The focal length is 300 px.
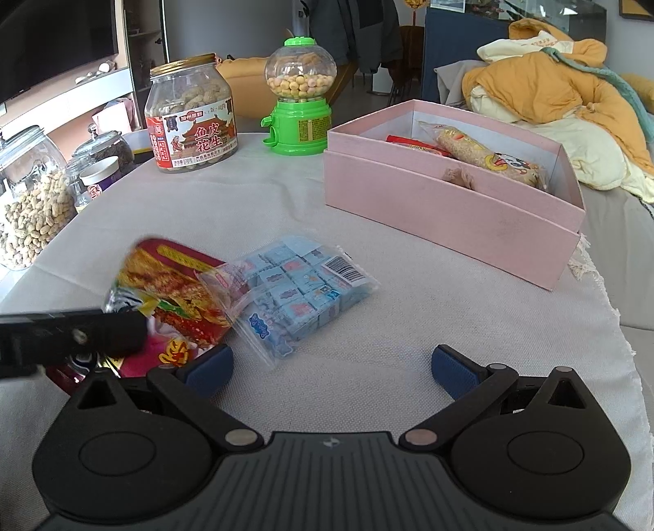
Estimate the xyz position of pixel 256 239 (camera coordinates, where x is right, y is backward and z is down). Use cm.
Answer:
(-5.7, -22.6, -2.8)

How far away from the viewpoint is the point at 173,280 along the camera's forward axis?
0.160 meters

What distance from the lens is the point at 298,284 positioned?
17.5cm

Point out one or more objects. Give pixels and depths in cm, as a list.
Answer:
- peanut jar [192,119]: 29.6 cm
- yellow coat [552,90]: 56.6 cm
- paper cup [100,176]: 39.1 cm
- open pink box [450,217]: 20.0 cm
- green candy dispenser [301,98]: 31.9 cm

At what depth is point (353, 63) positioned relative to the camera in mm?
1235

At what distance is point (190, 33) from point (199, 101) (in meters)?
3.067

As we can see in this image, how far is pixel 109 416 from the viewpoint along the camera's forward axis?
0.051 m

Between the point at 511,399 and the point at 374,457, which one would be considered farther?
the point at 511,399

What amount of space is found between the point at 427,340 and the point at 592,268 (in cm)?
19.1

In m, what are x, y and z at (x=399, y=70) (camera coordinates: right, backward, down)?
(0.558, -2.037, -1.691)

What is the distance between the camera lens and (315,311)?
16.1 centimetres

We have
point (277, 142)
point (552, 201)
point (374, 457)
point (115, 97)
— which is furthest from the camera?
point (115, 97)

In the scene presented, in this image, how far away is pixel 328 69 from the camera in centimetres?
30.0

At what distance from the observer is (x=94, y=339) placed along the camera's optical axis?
0.106 m

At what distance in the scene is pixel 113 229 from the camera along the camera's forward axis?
9.86 inches

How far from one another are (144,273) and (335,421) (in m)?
0.135

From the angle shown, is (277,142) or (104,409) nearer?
(104,409)

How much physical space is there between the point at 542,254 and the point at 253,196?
0.818 feet
